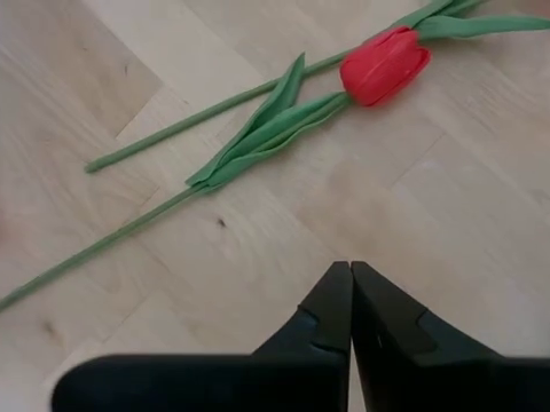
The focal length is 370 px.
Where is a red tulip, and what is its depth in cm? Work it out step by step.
Position in the image: (380, 66)
Edges: (348, 91), (417, 42)
Size in the image = sqrt((417 - 348)**2 + (91 - 42)**2) = 85 px
True size ~ 4.2 cm
Depth = focal length * true size / size in the image = 370 * 4.2 / 85 = 18.3 cm
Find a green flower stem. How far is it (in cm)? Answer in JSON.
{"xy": [132, 227], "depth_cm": 23.3}
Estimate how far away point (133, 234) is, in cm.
23.3
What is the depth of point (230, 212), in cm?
22.6
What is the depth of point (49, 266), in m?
0.238
